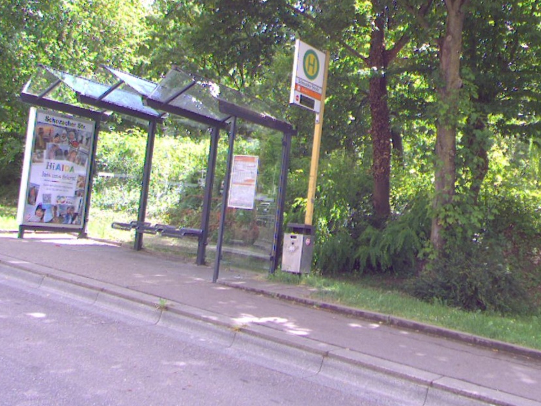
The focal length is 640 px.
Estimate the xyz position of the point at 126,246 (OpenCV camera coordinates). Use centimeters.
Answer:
(-292, 84, 1369)

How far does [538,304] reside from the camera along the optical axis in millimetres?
9749

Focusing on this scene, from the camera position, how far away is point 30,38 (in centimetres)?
1471

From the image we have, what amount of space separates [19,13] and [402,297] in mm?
11502

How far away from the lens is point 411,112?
44.7 ft

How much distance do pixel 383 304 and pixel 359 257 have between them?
3.90 metres

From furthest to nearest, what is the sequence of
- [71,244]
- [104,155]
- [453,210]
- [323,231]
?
[104,155]
[323,231]
[71,244]
[453,210]

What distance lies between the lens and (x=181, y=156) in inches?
765

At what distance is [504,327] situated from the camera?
7.44 meters

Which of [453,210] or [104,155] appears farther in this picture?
[104,155]

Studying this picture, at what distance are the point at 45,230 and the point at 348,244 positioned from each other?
5467 mm

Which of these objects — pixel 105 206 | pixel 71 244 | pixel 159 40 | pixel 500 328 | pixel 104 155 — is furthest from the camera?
pixel 159 40

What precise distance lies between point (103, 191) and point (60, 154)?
7275mm

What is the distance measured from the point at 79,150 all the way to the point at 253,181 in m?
3.89

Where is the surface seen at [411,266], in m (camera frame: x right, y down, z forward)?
(2.75, 1.19, 12.32)

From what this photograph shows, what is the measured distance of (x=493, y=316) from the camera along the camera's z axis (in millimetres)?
9026

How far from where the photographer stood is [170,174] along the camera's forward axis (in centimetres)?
1907

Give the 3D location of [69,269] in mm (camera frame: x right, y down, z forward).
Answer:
(-2573, 825, 8704)

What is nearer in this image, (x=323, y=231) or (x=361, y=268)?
(x=361, y=268)

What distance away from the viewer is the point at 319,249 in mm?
12020

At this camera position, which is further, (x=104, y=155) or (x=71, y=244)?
(x=104, y=155)

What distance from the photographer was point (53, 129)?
39.3 ft

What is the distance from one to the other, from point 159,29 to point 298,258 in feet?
86.3
